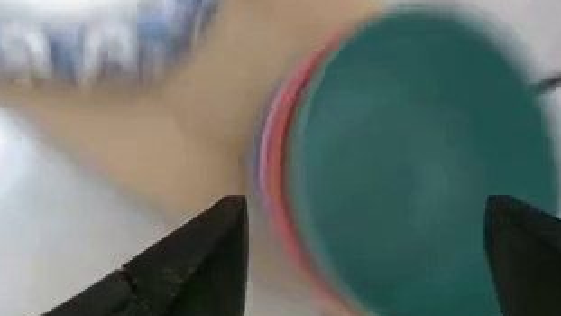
Depth check: which is nearer the camera, the spot at (166, 306) or the spot at (163, 150)? Answer: spot at (166, 306)
Which is the closer of the two, the spot at (240, 0) or the spot at (473, 74)? Answer: spot at (473, 74)
In the actual world, the spot at (473, 74) is how far from the spot at (103, 298)? In centimetres, please. Answer: 27.7
Camera-to-spot at (408, 278) range? In centimetres, please. Answer: 31.0
Where along the depth axis is the spot at (242, 230), counting from the camera? In centimetres, please. Answer: 9.8
Estimate the distance from the camera to the spot at (103, 298). In centimetres, please. Answer: 6.9
Determine the distance from the spot at (408, 278) to the spot at (163, 150). In centimetres, please. Answer: 15.2
